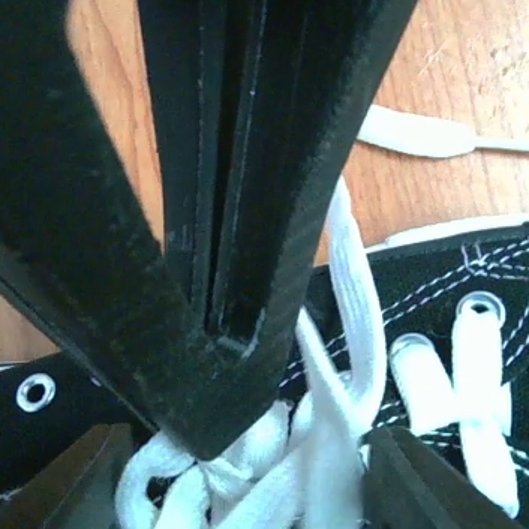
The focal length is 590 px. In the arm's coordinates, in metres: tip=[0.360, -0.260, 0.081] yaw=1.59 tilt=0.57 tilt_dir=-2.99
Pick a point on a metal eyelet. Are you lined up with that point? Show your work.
Metal eyelet: at (38, 390)
Going straight down, the gripper lands at: (252, 460)
Offset right in the image ≈ -0.050 m
Offset up in the image ≈ 0.008 m
Image right, in the arm's axes = (cos(yaw), sin(yaw)) = (cos(1.59), sin(1.59)) = (-0.019, 1.000)
Image up, in the arm's axes = (-sin(yaw), cos(yaw)) = (-1.000, -0.019)
Move = offset right · image right + offset up · image up = -0.050 · (-0.019, 1.000) + 0.008 · (-1.000, -0.019) = (-0.007, -0.050) m
New position = tip + move = (0.360, -0.260) + (-0.007, -0.050) = (0.353, -0.310) m
Distance to move = √((-0.007)² + (-0.050)²) = 0.050 m
Lined up (within 0.02 m)? 0.050 ≥ 0.02, so no
